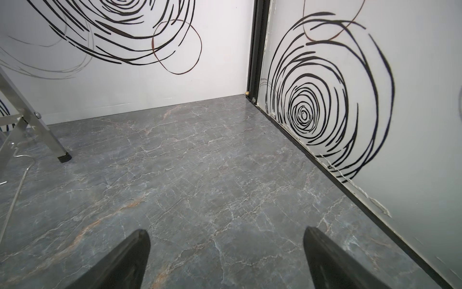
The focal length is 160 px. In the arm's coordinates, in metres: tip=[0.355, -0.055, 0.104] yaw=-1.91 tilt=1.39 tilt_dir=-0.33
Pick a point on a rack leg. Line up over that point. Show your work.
Rack leg: pixel (47, 140)
Going straight down, the gripper lands at: (226, 287)
Gap right in the picture ~ -0.278 m
Gap up in the picture ~ 0.162 m
Picture right, in the arm's axes = (cos(yaw), sin(yaw)) = (cos(-1.91), sin(-1.91)) = (-0.333, -0.943)
Picture up, in the arm's axes = (-sin(yaw), cos(yaw)) = (0.943, -0.333)
Move = gap right * picture right + gap up * picture up = -0.278 * (-0.333, -0.943) + 0.162 * (0.943, -0.333) = (0.245, 0.208) m
Goal = tip + move = (0.355, -0.055) + (0.245, 0.208) = (0.600, 0.153) m
Distance to move = sqrt(0.245**2 + 0.208**2) = 0.321 m
Lined up before moving (within 0.02 m)? 0.321 >= 0.02, so no
